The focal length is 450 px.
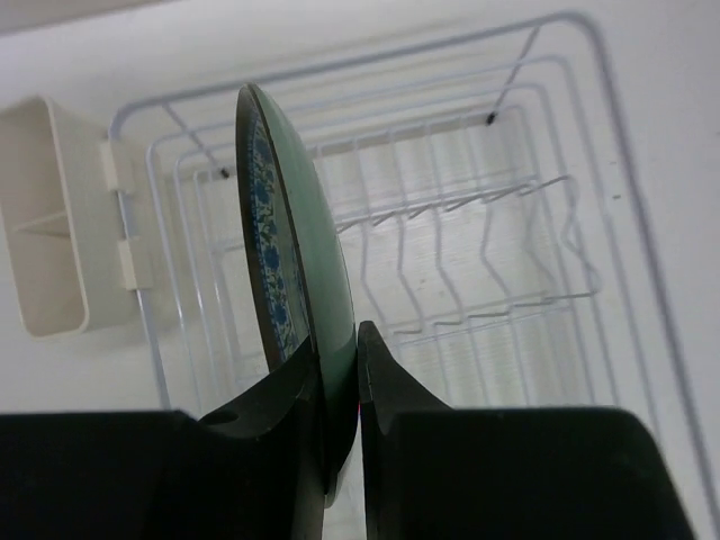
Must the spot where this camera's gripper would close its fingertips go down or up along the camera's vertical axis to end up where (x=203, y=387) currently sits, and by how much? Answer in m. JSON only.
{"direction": "down", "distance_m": 0.076}

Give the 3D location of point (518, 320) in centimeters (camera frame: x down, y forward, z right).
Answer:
(3.9, 37.2, 13.1)

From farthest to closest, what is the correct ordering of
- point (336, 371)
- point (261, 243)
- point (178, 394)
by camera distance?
1. point (178, 394)
2. point (261, 243)
3. point (336, 371)

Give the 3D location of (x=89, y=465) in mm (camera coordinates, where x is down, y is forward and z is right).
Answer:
(14, 31, -20)

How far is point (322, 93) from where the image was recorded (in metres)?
0.38

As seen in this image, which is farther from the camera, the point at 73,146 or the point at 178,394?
the point at 178,394

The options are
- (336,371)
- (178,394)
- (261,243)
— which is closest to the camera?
(336,371)

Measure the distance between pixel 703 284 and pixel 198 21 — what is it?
1.606 feet

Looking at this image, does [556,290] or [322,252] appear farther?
[556,290]

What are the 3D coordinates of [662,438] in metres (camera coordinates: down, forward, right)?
(0.138, 0.366, 0.250)

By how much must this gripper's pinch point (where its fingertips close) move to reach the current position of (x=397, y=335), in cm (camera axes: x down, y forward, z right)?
(3.3, 22.3, 3.5)

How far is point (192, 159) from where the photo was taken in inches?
14.84

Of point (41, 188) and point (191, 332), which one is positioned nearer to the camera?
point (41, 188)

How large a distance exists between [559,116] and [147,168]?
0.33 metres

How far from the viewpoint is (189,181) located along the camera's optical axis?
1.239ft

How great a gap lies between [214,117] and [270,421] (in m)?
0.36

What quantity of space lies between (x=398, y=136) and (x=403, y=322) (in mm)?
158

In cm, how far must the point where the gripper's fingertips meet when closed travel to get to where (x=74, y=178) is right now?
18.1

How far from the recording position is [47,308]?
0.770 ft

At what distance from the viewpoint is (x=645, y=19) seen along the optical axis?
1.260 ft

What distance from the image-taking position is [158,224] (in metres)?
0.30

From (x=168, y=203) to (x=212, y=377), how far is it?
0.15 metres

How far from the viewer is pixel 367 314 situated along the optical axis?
37.2 centimetres

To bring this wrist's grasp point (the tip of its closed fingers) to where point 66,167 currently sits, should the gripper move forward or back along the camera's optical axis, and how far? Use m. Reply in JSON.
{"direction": "forward", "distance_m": 0.078}

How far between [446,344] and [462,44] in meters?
0.26

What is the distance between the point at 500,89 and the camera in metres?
0.38

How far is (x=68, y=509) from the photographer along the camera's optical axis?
30 mm
